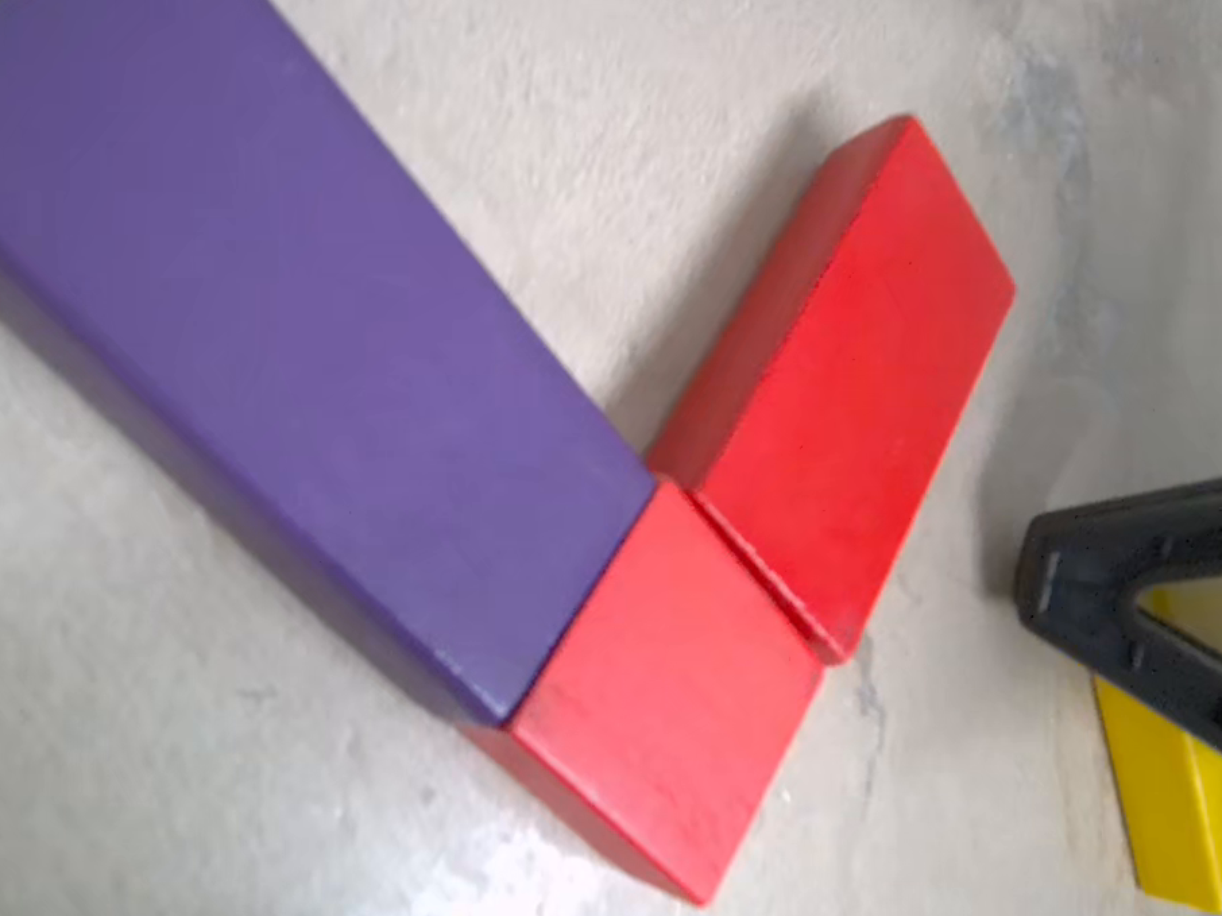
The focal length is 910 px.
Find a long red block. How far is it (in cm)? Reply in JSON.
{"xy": [808, 429], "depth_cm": 10.3}
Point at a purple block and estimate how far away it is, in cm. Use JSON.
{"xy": [116, 149], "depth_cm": 6.3}
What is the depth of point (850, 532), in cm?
10.6
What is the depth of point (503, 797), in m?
0.095
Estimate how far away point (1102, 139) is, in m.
0.173
